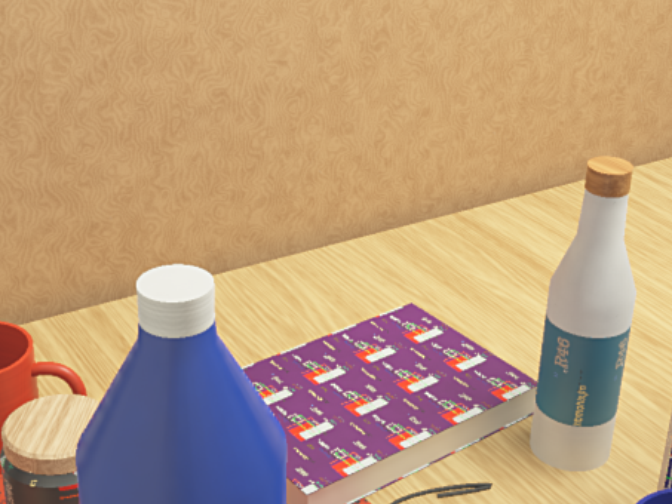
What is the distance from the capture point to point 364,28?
43.56 inches

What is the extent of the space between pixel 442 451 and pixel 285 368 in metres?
0.141

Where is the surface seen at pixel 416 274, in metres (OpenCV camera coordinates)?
(0.076, 0.022, 1.125)

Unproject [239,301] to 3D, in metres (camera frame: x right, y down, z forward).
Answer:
(-0.087, 0.045, 1.072)

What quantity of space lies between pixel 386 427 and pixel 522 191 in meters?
0.517

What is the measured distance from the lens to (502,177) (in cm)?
128.3

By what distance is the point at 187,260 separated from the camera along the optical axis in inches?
43.69

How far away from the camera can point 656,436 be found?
0.906 metres

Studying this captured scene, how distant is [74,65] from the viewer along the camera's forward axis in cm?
97.1

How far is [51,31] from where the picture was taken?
0.948 m

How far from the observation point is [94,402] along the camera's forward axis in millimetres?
736

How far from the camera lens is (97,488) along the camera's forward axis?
473 mm

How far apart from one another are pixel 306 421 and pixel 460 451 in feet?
0.390

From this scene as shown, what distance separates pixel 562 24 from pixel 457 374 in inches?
18.83
